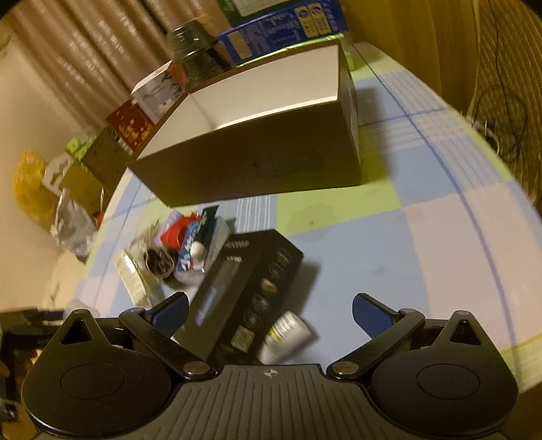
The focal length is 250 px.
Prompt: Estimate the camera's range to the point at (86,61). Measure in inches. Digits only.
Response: 41.6

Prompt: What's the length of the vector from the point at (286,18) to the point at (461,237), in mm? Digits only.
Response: 519

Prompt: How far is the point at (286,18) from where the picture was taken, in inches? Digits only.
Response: 15.2

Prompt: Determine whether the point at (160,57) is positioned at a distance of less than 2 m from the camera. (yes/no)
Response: yes

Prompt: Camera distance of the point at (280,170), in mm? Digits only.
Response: 296

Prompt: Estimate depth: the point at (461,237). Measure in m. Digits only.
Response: 0.197

